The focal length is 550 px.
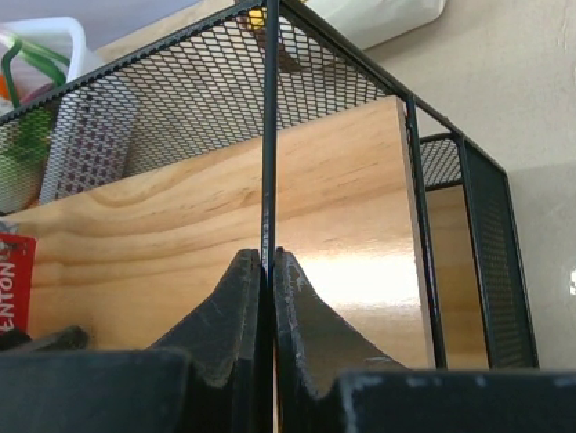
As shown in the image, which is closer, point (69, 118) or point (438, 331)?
point (438, 331)

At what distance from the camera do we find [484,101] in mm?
358

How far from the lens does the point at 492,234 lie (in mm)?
271

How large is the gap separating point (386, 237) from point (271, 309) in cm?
8.8

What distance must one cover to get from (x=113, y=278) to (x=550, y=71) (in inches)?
11.33

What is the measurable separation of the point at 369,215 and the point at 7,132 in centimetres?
15.6

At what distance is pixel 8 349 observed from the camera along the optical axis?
0.283m

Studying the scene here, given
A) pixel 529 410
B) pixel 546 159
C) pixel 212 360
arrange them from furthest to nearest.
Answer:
pixel 546 159
pixel 212 360
pixel 529 410

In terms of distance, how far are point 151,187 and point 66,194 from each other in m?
0.071

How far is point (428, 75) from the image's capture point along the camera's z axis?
38.2cm

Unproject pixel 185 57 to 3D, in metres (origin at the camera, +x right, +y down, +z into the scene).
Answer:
(-0.034, -0.052, 0.176)

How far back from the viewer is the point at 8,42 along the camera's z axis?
51.0 centimetres

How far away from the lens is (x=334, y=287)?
0.684ft

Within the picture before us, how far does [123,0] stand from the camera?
54.2 cm

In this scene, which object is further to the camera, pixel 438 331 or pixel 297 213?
pixel 297 213

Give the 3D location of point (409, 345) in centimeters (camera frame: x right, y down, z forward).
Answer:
(4.2, 4.4, 18.9)

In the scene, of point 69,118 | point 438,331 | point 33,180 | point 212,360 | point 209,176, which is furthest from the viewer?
point 33,180

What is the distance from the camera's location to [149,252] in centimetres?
27.1

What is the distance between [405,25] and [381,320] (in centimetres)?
24.1

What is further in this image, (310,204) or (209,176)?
(209,176)

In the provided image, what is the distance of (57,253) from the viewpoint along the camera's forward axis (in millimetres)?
316

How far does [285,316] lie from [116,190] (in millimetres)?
219

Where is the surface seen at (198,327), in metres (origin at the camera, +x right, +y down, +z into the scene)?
(-0.015, 0.018, 0.091)
